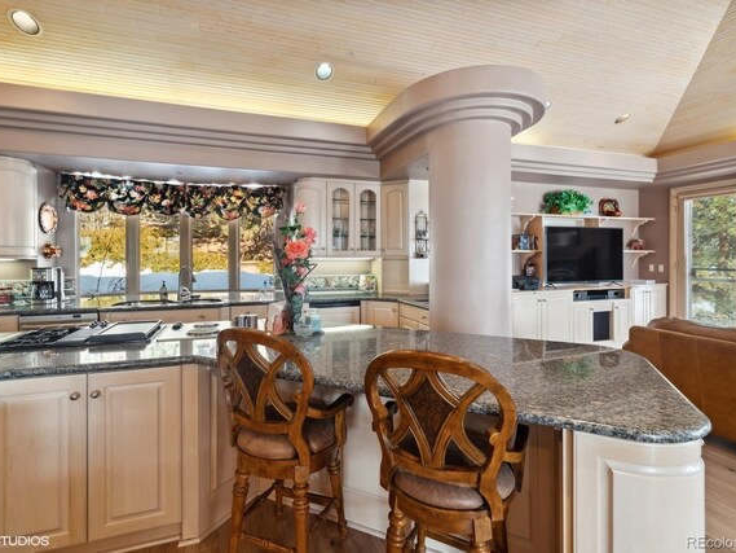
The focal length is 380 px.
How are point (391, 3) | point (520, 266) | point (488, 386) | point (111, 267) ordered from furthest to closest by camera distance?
point (520, 266)
point (111, 267)
point (391, 3)
point (488, 386)

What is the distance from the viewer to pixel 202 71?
3.65 m

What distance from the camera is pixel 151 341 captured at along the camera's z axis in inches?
81.0

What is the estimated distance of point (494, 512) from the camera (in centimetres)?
111

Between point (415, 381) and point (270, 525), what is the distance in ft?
4.84

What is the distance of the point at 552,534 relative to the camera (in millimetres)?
1489

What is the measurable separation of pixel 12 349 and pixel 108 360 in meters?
0.58

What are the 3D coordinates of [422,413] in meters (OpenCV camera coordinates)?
(0.16, 0.40, 1.13)

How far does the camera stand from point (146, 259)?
489 centimetres

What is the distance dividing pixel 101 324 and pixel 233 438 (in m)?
1.52

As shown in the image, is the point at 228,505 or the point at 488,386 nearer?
the point at 488,386

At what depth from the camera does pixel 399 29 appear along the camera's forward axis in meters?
3.45

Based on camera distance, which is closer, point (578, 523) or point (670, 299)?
point (578, 523)

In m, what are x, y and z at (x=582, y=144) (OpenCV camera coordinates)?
(3.03, -1.87, 5.55)

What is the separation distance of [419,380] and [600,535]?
0.67 m

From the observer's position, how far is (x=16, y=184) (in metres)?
3.60

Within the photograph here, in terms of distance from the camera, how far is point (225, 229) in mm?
5261

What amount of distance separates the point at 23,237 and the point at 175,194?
155cm

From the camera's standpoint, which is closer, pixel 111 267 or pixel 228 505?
pixel 228 505

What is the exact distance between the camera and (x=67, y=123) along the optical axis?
346 cm

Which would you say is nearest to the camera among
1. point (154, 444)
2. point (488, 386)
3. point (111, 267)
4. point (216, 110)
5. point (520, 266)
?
point (488, 386)

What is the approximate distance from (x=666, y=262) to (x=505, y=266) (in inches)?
182

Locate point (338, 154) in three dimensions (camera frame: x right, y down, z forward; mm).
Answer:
(-358, -1434, 4526)
